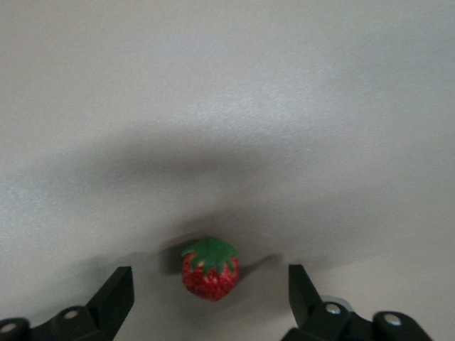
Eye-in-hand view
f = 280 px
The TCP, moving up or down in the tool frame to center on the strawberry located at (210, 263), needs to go 1.5cm up.
